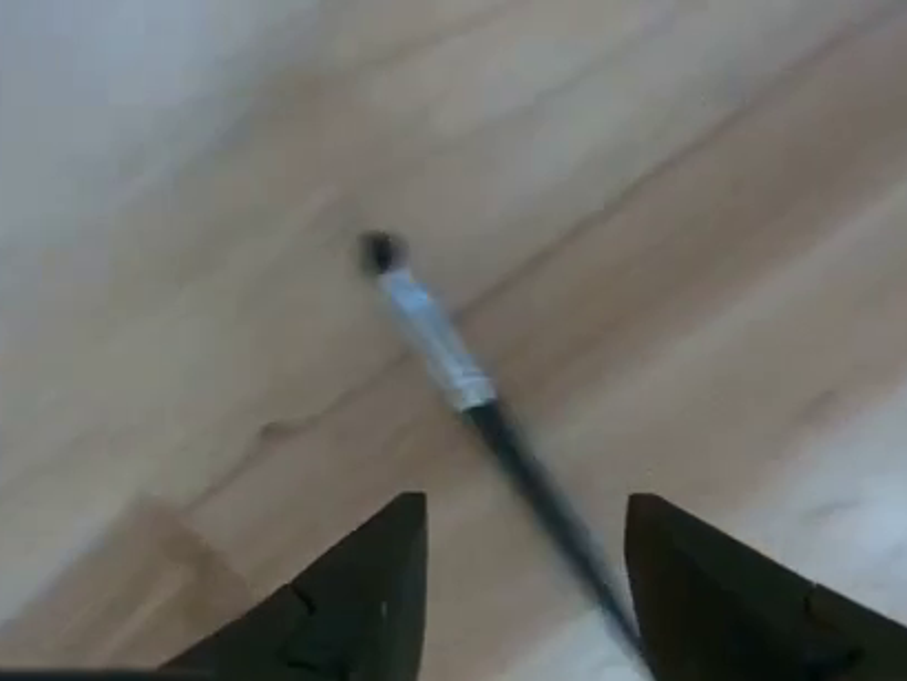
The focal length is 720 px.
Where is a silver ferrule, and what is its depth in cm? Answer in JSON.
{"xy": [434, 341], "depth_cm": 13.3}
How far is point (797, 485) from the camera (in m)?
0.17
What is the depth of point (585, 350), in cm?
14.2
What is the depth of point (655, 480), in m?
0.16
